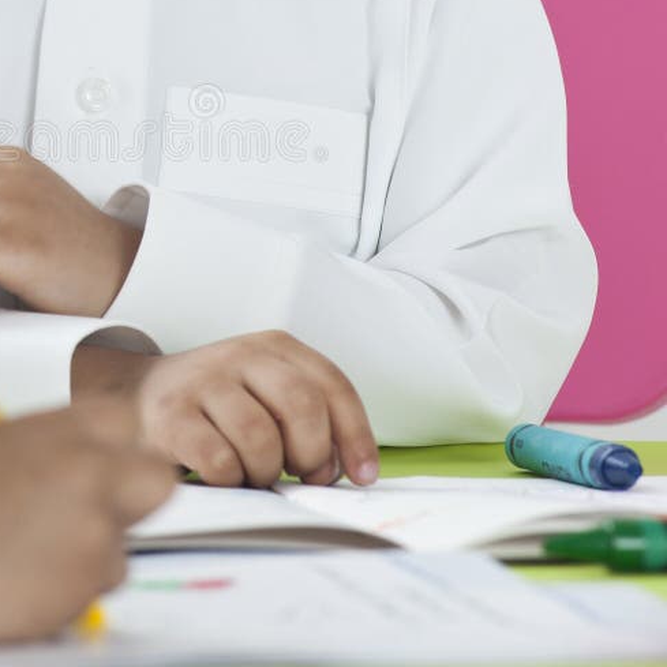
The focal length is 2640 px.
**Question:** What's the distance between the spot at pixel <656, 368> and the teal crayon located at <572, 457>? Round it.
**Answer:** About 36cm apart.

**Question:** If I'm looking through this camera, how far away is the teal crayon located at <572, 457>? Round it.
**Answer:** 86cm, roughly.

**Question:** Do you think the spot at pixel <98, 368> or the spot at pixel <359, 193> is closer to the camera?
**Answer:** I'd say the spot at pixel <98, 368>.

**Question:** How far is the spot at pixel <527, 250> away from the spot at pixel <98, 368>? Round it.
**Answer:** Around 21cm.

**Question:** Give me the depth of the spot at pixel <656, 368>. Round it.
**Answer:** 121cm or so.

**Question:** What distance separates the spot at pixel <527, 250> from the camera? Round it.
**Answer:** 105cm.

